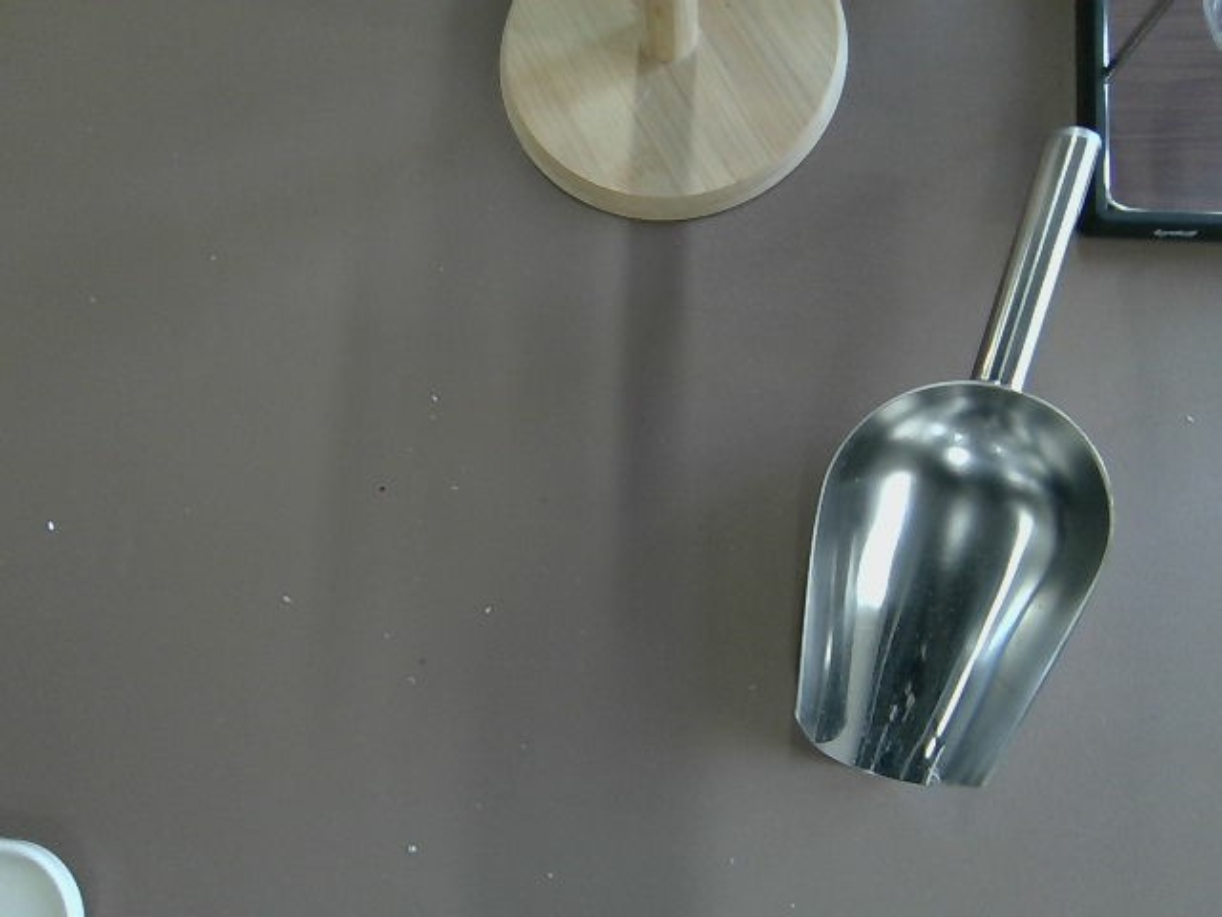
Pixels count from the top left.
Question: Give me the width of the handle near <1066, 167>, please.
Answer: 0.016 metres

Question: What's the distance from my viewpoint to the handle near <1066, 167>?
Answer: 0.304 metres

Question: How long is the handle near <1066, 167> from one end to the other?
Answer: 0.091 metres

